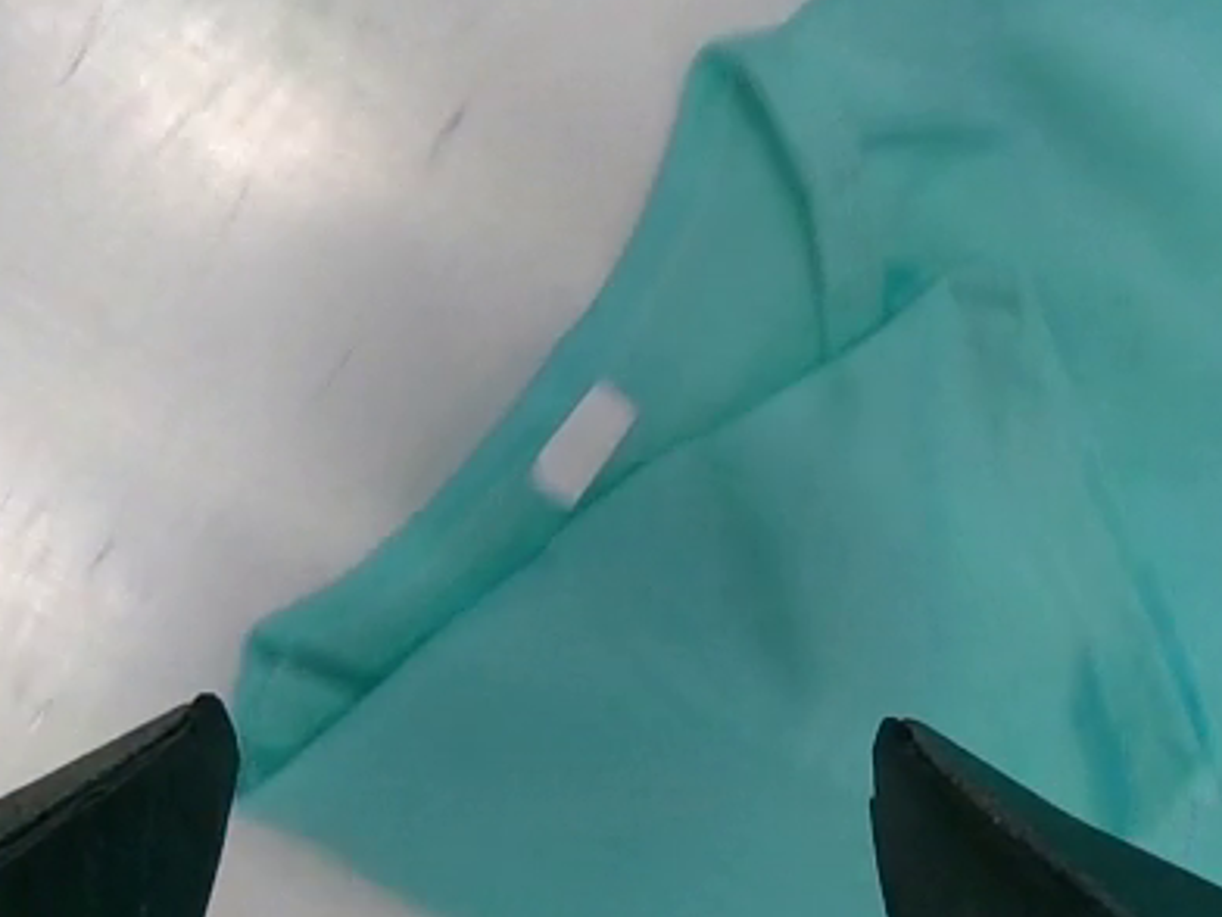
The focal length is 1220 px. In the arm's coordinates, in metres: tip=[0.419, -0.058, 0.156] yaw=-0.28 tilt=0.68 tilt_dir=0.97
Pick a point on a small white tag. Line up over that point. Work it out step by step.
Small white tag: pixel (587, 441)
Going straight down, the gripper lands at: (421, 525)
Gap right in the picture: about 0.040 m
Gap up in the picture: about 0.020 m
Picture right, in the arm's axes = (cos(yaw), sin(yaw)) = (cos(-0.28), sin(-0.28)) = (0.961, -0.276)
Picture up, in the arm's axes = (-sin(yaw), cos(yaw)) = (0.276, 0.961)
Move = gap right * picture right + gap up * picture up = 0.040 * (0.961, -0.276) + 0.020 * (0.276, 0.961) = (0.044, 0.008) m
Target = tip + move = (0.419, -0.058) + (0.044, 0.008) = (0.463, -0.050) m
Length of the move = sqrt(0.044^2 + 0.008^2) = 0.045 m
Lined up before the move (within 0.02 m)? 0.045 >= 0.02, so no
